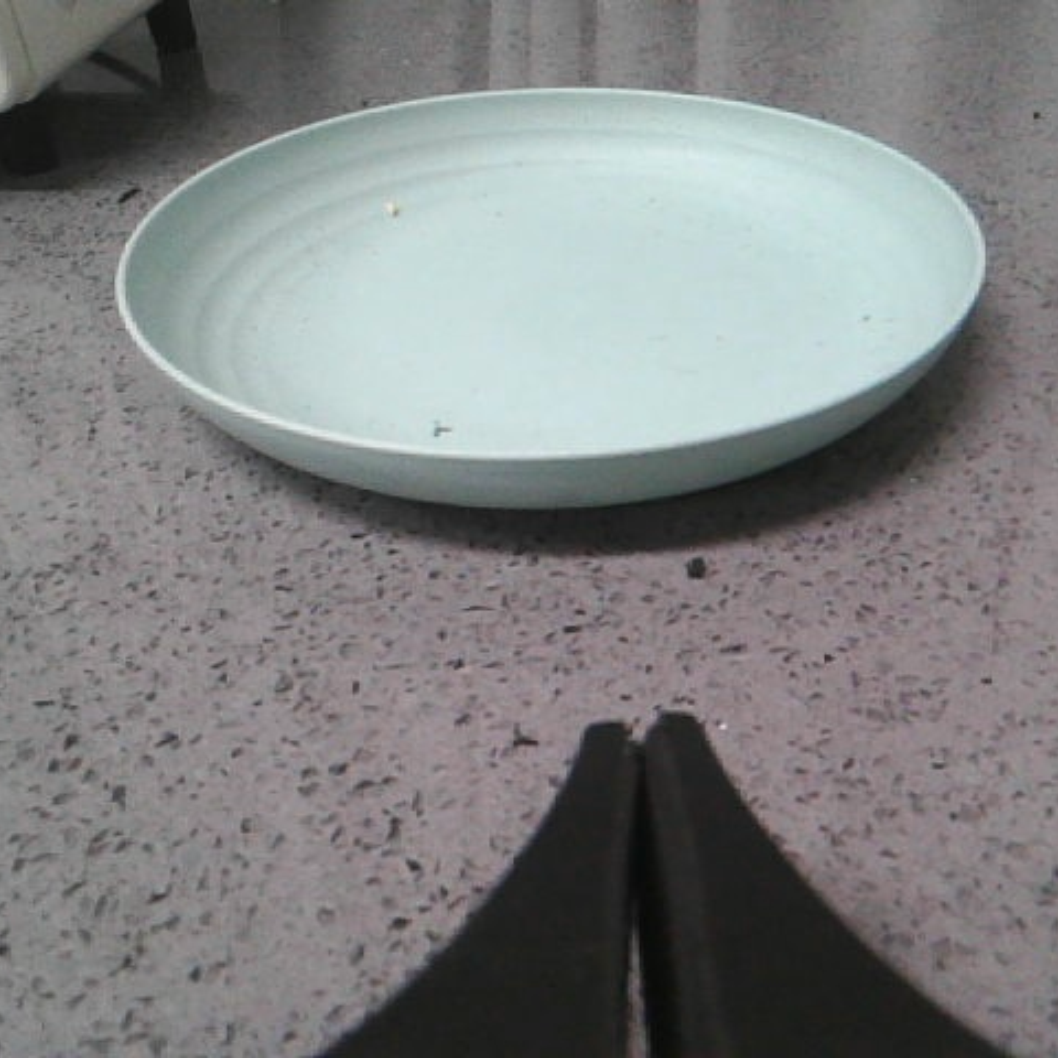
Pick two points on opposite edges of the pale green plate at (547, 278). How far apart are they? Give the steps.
Physical size ≈ 18.2 cm
Opposite edges: (115, 298), (977, 298)
Size in the image = 977 − 115 = 862 px
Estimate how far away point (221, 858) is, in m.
0.154
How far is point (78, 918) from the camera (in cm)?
14.7
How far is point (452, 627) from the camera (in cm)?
19.1
